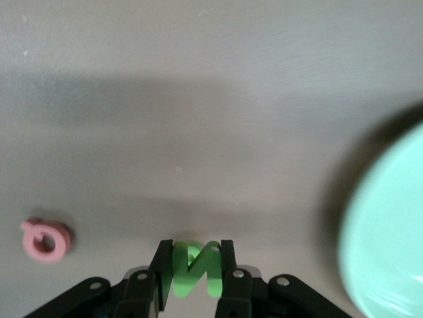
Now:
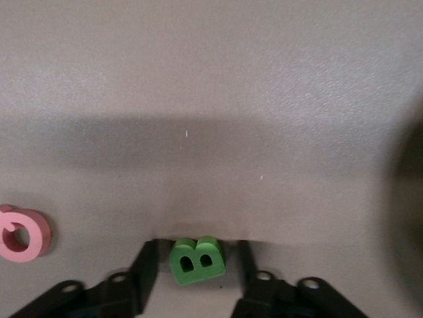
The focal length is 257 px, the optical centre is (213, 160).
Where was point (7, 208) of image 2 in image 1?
[35, 220]
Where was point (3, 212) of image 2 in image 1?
[33, 224]
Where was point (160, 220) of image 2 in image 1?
[157, 227]
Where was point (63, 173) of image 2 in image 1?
[79, 193]
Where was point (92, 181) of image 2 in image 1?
[103, 200]
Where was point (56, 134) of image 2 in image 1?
[72, 165]
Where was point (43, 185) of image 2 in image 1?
[63, 203]
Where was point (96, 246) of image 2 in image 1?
[107, 247]
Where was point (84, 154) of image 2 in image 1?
[96, 179]
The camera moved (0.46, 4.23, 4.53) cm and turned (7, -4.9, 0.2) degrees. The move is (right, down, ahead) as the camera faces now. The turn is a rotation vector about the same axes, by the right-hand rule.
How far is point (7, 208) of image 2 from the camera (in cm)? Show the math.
Match in image 1: (35, 220)
Lens distortion: small
Corrected for the turn = (35, 220) rotated by (-7, 4.9, -0.2) degrees = (60, 251)
Disparity in x = 60 - 7 = 53 px
Pixels from centre = 60 - 213 = -153 px
Depth = (focal length · move right - pixels from centre · move ahead) / disparity = (257 · 0.46 - (-153) · 4.53) / 53 = (118.22 - (-693.09)) / 53 = 811.31 / 53 = 15.3 cm
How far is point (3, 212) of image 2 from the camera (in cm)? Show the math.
Match in image 1: (33, 224)
Lens distortion: small
Corrected for the turn = (33, 224) rotated by (-7, 4.9, -0.2) degrees = (58, 255)
Disparity in x = 58 - 3 = 55 px
Pixels from centre = 58 - 213 = -155 px
Depth = (focal length · move right - pixels from centre · move ahead) / disparity = (257 · 0.46 - (-155) · 4.53) / 55 = (118.22 - (-702.15)) / 55 = 820.37 / 55 = 14.9 cm
